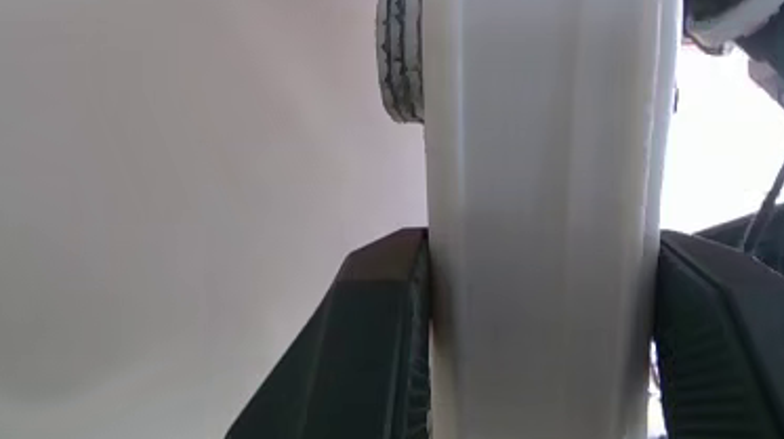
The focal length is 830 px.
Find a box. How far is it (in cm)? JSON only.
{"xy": [551, 103], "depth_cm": 8.1}
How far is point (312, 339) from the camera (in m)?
0.072
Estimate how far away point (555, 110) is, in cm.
8.1
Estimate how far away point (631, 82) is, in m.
0.081
